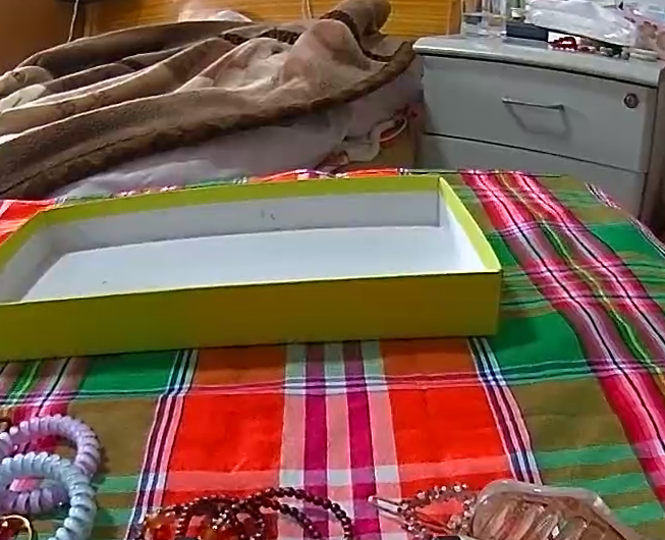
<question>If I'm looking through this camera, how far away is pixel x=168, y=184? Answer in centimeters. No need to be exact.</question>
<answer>Pixel x=168, y=184 has a depth from the camera of 73 centimeters.</answer>
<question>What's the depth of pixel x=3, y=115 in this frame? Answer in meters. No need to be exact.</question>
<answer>The camera sees pixel x=3, y=115 at a depth of 1.10 meters.</answer>
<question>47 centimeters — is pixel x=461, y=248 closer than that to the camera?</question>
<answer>yes</answer>
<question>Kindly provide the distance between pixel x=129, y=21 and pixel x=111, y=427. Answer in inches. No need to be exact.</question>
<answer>From pixel x=129, y=21 to pixel x=111, y=427 it is 81 inches.</answer>
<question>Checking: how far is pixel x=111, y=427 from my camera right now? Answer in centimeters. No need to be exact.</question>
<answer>The z-distance from the camera to pixel x=111, y=427 is 24 centimeters.</answer>
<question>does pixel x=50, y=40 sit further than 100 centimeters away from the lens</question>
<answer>yes</answer>
